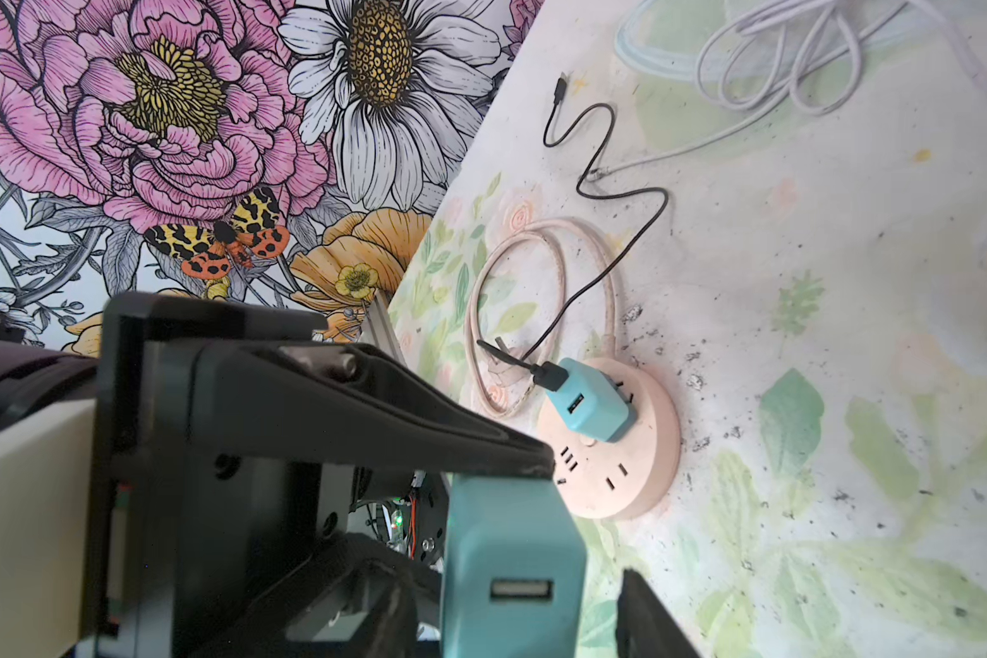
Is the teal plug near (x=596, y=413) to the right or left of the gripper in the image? right
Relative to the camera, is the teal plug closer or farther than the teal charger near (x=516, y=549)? farther
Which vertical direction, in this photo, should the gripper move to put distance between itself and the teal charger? down
